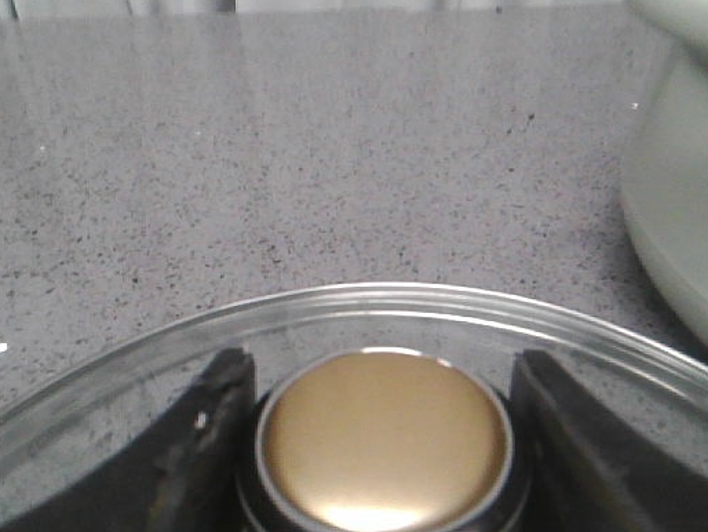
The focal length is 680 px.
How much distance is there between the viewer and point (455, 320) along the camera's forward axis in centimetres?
24.3

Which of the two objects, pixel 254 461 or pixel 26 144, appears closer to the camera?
pixel 254 461

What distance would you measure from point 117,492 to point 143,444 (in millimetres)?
12

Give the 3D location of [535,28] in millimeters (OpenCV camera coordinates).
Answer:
(138, -182, 510)

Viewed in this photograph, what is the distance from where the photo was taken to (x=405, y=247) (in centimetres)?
28.2

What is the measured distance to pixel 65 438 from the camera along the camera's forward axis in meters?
0.205

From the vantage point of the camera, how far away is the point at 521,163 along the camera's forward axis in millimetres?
341

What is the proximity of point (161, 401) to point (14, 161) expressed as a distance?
0.610ft

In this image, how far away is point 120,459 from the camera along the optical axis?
8.2cm

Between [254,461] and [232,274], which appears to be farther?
[232,274]

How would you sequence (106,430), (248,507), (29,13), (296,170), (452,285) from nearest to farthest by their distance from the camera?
(248,507) → (106,430) → (452,285) → (296,170) → (29,13)

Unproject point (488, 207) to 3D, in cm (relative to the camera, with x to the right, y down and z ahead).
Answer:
(6.1, -2.7, 30.6)

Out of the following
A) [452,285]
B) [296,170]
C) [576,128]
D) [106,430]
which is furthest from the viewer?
[576,128]

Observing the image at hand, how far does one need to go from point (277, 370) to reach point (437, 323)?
0.059 meters

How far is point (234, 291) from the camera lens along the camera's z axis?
0.258 m

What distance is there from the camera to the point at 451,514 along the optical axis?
0.088 metres

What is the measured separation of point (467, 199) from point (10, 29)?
0.366 m

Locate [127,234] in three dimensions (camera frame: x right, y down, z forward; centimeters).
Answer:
(-9.4, -1.3, 28.9)

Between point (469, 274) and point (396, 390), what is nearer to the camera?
point (396, 390)

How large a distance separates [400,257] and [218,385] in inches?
7.07

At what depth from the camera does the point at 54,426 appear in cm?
20.8

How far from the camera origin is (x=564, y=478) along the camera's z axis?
0.289ft

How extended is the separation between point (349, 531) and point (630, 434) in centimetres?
3.7
